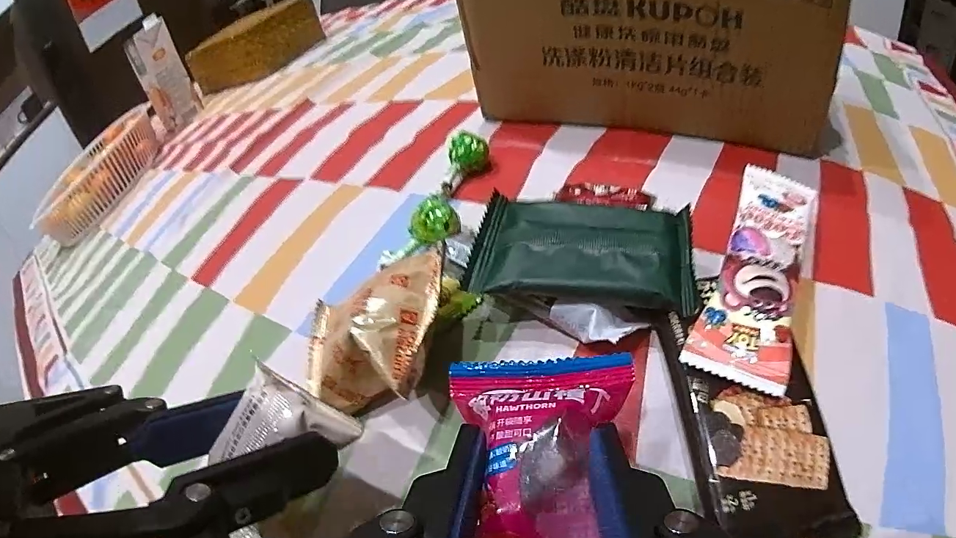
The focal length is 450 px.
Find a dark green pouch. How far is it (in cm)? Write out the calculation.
Position in the image: (549, 248)
Opposite edges: (477, 238), (691, 262)
Apparent span = √((691 − 477)² + (262 − 238)²) = 215 px
True span ≈ 9.0 cm
Depth = focal length × true span ÷ apparent span = 450 × 9.0 ÷ 215 = 18.8 cm
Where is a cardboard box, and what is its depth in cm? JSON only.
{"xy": [695, 19], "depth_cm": 19.9}
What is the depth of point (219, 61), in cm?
52.4
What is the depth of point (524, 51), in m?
0.249
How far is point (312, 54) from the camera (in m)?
0.551
